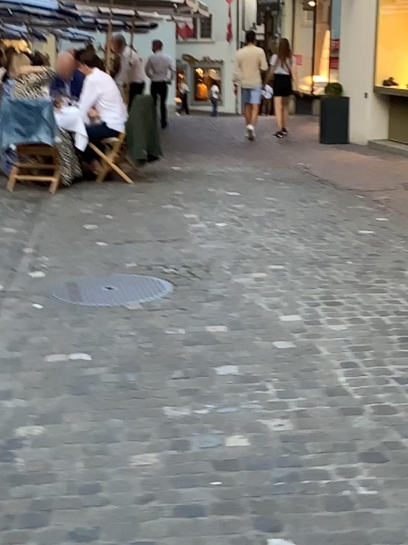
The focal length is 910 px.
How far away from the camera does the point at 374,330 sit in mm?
4384

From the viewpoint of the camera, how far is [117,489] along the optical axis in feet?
9.38

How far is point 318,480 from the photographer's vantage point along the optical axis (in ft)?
9.48

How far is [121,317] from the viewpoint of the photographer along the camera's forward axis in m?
4.59

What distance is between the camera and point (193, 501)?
9.08ft

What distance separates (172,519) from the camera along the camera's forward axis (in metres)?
2.67

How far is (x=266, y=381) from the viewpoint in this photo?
374 cm

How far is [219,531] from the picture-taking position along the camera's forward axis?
8.50ft
